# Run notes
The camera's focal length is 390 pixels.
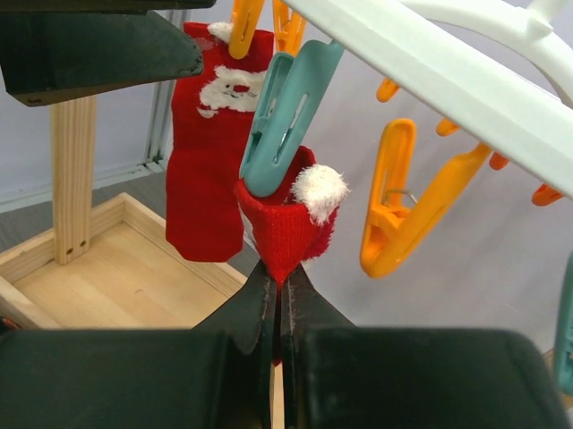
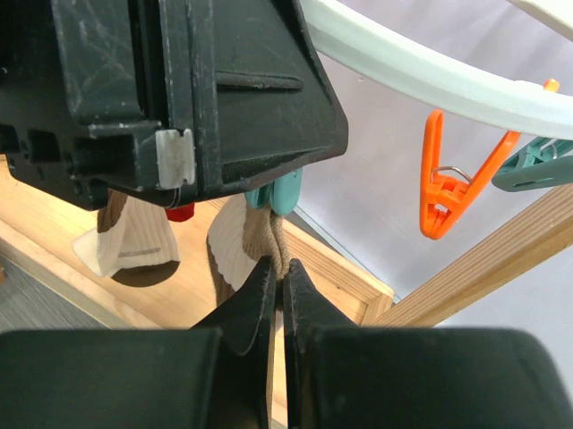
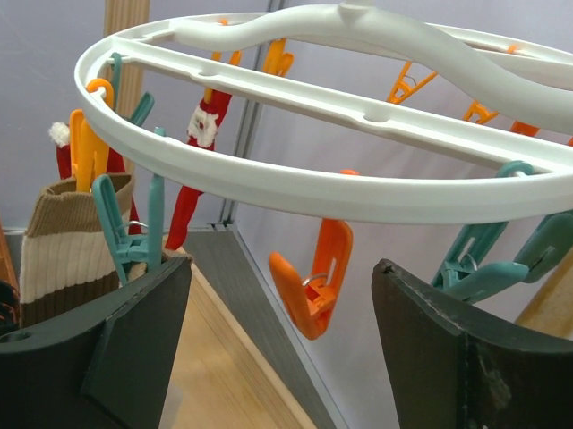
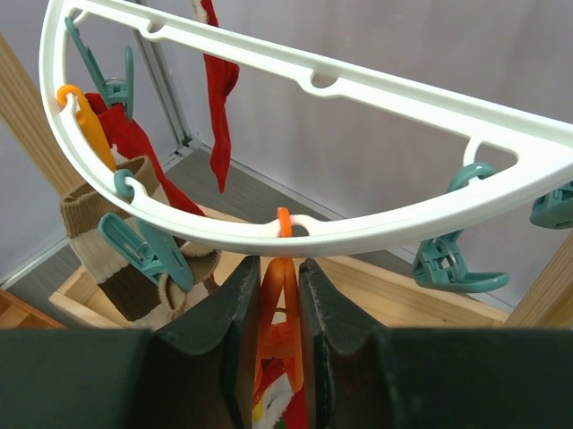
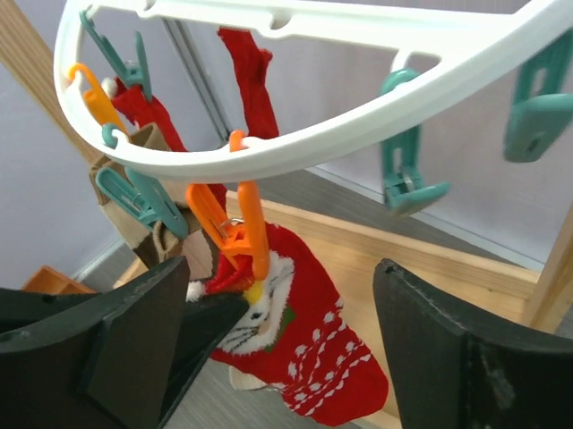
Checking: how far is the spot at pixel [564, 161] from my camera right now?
Approx. 16.0 in.
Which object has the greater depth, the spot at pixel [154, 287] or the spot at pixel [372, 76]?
The spot at pixel [372, 76].
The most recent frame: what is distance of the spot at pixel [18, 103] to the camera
Approx. 24.0 in.
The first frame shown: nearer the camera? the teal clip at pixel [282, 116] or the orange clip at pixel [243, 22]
The teal clip.
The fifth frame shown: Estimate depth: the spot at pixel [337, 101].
Approx. 23.0 in.
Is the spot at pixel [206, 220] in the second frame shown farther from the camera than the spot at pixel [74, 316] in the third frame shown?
Yep.
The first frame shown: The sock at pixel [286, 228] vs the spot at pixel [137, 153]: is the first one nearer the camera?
Yep.
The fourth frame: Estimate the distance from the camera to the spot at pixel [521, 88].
Approx. 14.2 in.
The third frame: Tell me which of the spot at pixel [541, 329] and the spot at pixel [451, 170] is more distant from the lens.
The spot at pixel [451, 170].
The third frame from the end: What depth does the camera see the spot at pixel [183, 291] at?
Approx. 5.5 in.
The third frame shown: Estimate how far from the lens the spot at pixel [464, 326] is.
Approx. 3.2 in.
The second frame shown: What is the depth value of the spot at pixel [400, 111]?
Approx. 19.0 in.
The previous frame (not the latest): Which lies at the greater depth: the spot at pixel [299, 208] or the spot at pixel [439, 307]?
The spot at pixel [299, 208].
